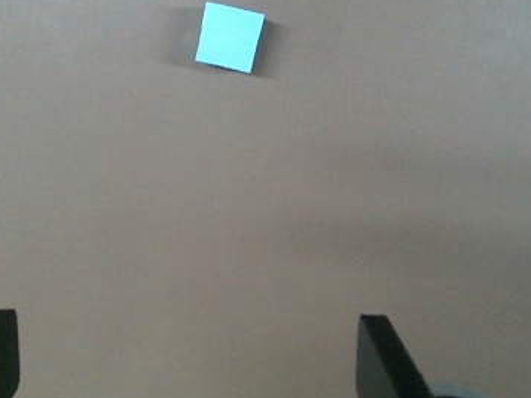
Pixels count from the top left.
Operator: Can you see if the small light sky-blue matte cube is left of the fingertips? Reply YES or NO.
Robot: NO.
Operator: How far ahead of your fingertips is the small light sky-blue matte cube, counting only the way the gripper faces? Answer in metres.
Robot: 0.418 m.
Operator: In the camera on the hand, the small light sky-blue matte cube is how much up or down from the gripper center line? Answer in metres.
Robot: Up: 0.124 m.
